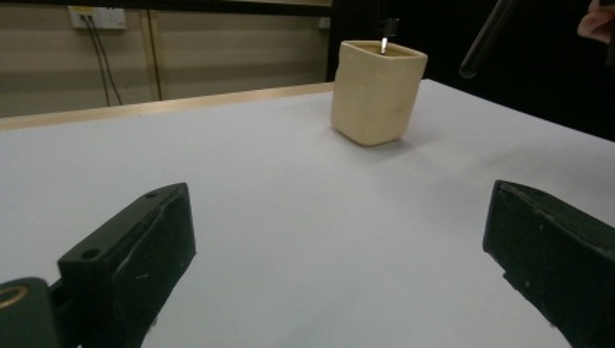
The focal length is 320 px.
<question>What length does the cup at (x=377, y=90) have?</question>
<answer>approximately 140 mm</answer>
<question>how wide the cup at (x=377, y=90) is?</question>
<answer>approximately 97 mm</answer>
